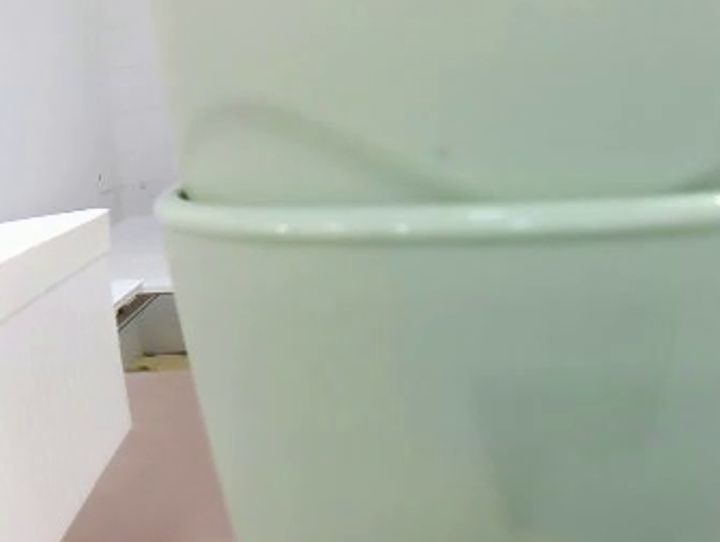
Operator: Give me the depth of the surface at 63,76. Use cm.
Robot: 287.3 centimetres
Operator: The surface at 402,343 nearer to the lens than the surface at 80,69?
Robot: Yep
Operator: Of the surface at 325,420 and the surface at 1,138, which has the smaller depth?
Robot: The surface at 325,420
